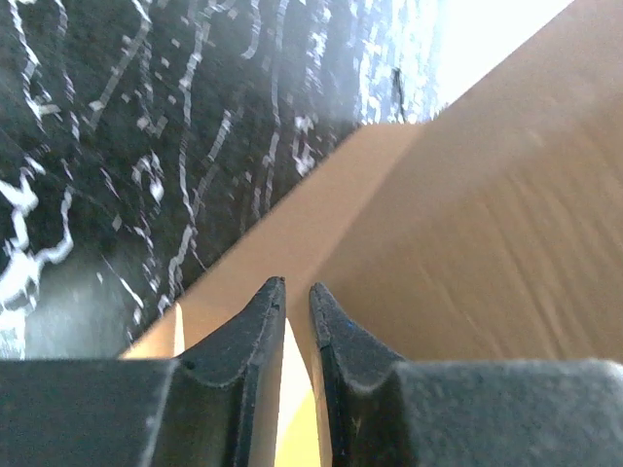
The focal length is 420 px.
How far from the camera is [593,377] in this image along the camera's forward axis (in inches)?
1.32

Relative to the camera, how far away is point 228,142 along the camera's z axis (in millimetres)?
217

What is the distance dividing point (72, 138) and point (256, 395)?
11.7 cm

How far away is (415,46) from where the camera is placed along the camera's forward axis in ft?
1.662

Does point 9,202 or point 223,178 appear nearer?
point 9,202

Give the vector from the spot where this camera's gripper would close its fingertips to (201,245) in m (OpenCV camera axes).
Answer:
(-0.050, -0.013, 0.061)

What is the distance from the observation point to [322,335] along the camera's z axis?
0.093 m

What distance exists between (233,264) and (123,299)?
65mm

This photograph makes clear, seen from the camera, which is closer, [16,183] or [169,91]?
[16,183]

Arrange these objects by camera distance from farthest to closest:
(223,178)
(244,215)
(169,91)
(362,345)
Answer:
(244,215) > (223,178) > (169,91) > (362,345)

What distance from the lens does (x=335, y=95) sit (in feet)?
1.068

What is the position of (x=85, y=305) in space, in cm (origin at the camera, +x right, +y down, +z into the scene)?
(-8.5, 2.7, 15.5)

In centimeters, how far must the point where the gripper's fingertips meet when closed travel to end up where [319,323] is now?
4.9

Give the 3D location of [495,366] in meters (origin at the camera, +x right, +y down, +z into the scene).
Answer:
(0.015, 0.011, 0.034)

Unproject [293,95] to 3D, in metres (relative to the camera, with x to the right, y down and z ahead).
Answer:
(-0.012, -0.088, 0.270)

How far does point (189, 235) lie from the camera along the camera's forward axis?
0.201 meters

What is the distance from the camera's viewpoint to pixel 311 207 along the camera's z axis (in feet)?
0.849

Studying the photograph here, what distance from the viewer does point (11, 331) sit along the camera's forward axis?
0.432 ft

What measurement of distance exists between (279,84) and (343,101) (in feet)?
0.335

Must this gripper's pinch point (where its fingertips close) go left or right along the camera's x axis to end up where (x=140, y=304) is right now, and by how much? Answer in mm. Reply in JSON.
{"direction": "left", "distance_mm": 68}

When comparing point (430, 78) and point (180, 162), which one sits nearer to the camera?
point (180, 162)

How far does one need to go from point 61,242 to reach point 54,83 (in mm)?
53

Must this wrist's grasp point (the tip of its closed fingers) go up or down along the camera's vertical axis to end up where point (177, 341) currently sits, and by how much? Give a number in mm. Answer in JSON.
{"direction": "down", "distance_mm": 33}

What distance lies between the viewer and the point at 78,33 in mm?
137

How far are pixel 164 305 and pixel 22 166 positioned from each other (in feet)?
0.288

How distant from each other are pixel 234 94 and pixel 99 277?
11.3cm

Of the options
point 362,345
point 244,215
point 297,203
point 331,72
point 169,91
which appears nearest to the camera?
point 362,345
